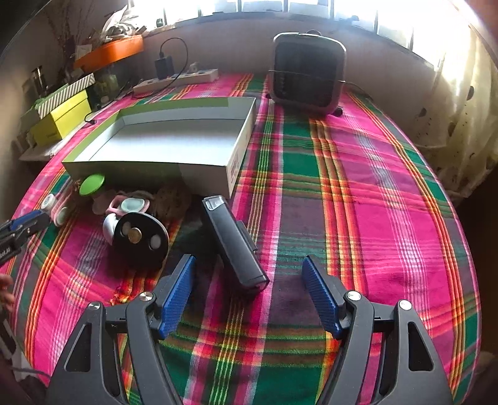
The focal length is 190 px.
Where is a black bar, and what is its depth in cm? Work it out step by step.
Location: (235, 241)
Endpoints: (219, 251), (250, 235)
Span in pixels = sqrt((250 - 219)^2 + (251 - 235)^2) = 35 px
Physical span ≈ 2.1 cm
Distance = focal length * physical span / span in pixels = 190 * 2.1 / 35 = 11.4 cm
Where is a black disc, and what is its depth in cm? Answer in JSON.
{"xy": [142, 238], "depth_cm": 11.7}
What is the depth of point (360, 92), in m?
0.423
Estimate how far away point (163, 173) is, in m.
0.145
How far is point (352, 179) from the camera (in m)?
0.175
